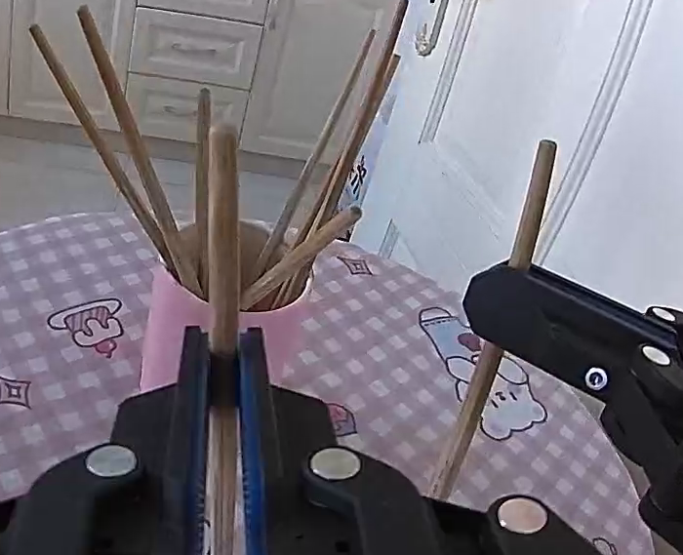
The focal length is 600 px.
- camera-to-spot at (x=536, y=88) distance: 67.4 cm
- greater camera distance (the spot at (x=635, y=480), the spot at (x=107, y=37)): the spot at (x=107, y=37)
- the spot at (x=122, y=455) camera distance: 7.9 cm
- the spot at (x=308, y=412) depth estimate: 9.9 cm
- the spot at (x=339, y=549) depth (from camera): 7.5 cm
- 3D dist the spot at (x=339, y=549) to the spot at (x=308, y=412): 2.8 cm
